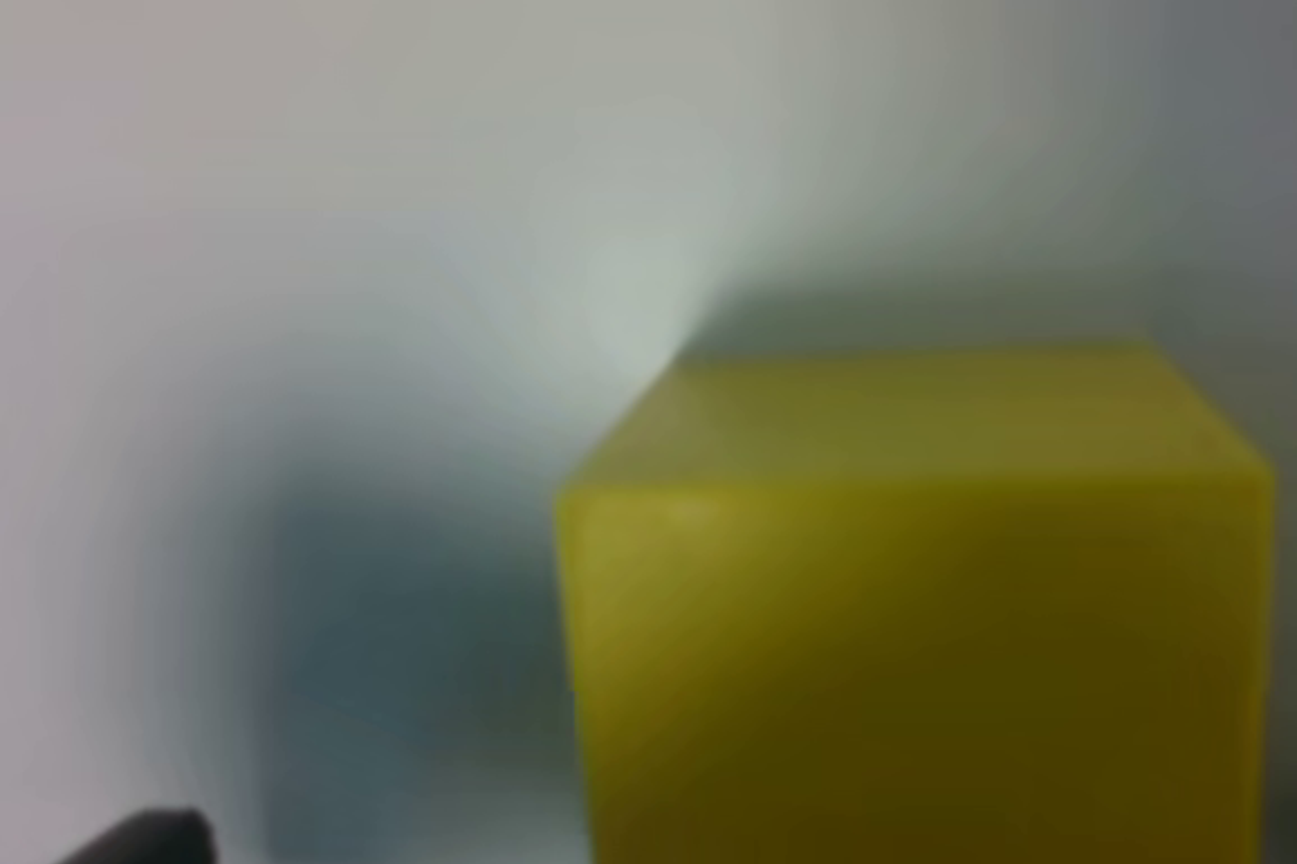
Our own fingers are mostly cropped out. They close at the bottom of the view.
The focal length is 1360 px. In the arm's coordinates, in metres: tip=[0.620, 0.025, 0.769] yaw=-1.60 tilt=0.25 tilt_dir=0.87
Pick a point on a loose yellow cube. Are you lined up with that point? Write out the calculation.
Loose yellow cube: pixel (921, 692)
Going straight down, the gripper lands at: (751, 854)
Offset right in the picture ≈ 0.014 m
Offset up in the picture ≈ 0.024 m
Picture right, in the arm's axes = (cos(yaw), sin(yaw)) = (cos(-1.60), sin(-1.60)) = (-0.029, -1.000)
Picture up, in the arm's axes = (-sin(yaw), cos(yaw)) = (1.000, -0.029)
Move = offset right * picture right + offset up * picture up = 0.014 * (-0.029, -1.000) + 0.024 * (1.000, -0.029) = (0.024, -0.015) m
New position = tip + move = (0.620, 0.025) + (0.024, -0.015) = (0.644, 0.010) m
Distance to move = sqrt(0.024^2 + (-0.015)^2) = 0.028 m
Lined up (within 0.02 m)? 0.028 >= 0.02, so no
